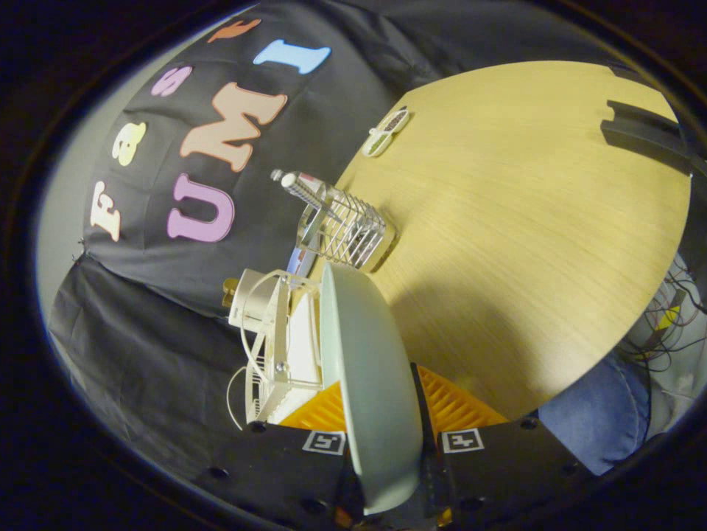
Query: which is deeper the spot at pixel (212, 369) or the spot at pixel (393, 130)
Format: JSON
Result: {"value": "spot at pixel (212, 369)"}
Query: Estimate the distance from the camera to the spot at pixel (361, 399). I need it in mm. Format: JSON
Result: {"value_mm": 73}
Query: What's the camera depth reading for the spot at pixel (523, 118)? I need it in mm. Format: JSON
Result: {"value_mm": 164}
Query: How far is the spot at pixel (278, 282) from me, looking through this camera? I need it in mm. Format: JSON
Result: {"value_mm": 418}
Query: Between the spot at pixel (523, 118) and the spot at pixel (393, 130), what's the distance? I need it in mm. Format: JSON
Result: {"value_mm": 319}
Query: What's the depth of the spot at pixel (459, 307) in this frame? I need it in mm. Format: JSON
Result: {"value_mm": 174}
Query: how far away is the spot at pixel (594, 286) from the camera in this shot
I need it in mm. Format: JSON
Result: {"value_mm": 85}
